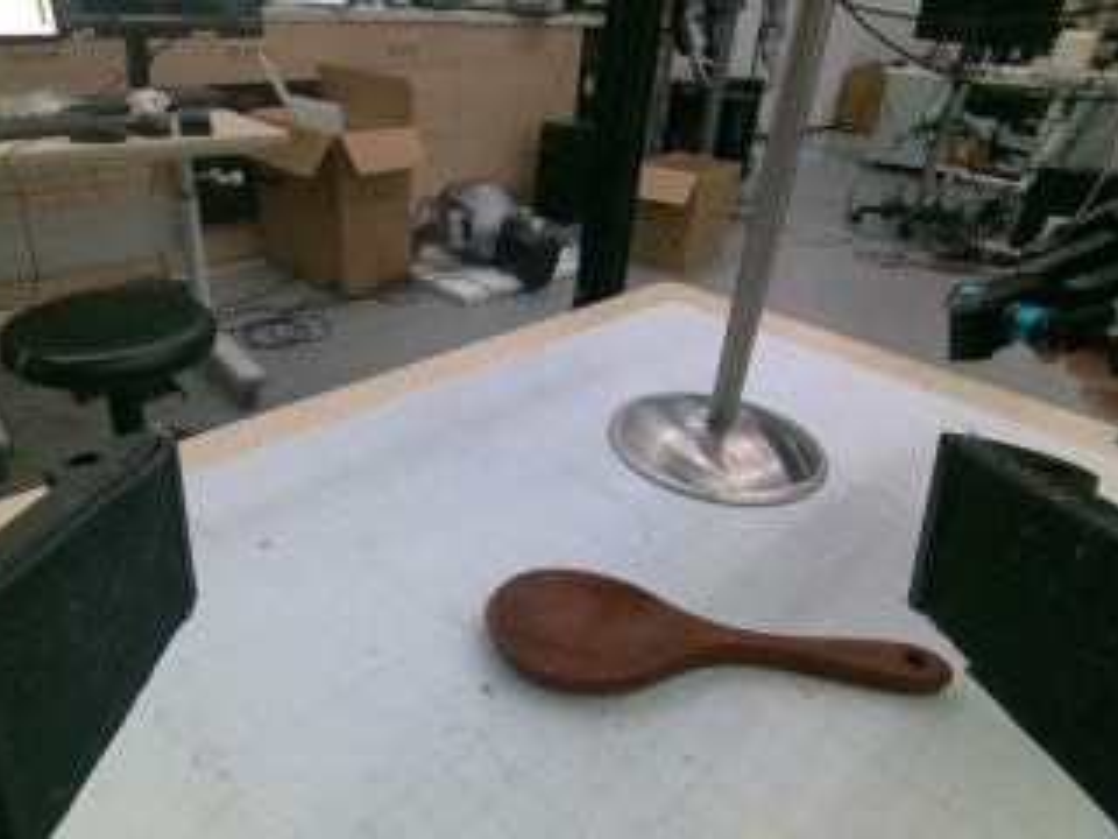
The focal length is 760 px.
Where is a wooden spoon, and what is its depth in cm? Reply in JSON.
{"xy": [585, 630], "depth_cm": 36.2}
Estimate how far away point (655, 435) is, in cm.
53.7
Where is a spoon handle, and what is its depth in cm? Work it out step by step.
Location: (889, 665)
Edge pixels: (711, 640), (953, 675)
Size in the image = sqrt((953 - 711)**2 + (675 - 640)**2) = 245 px
True size ~ 10.9 cm
Depth = focal length * true size / size in the image = 760 * 10.9 / 245 = 33.8 cm
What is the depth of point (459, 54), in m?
2.964
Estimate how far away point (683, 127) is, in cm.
368.0
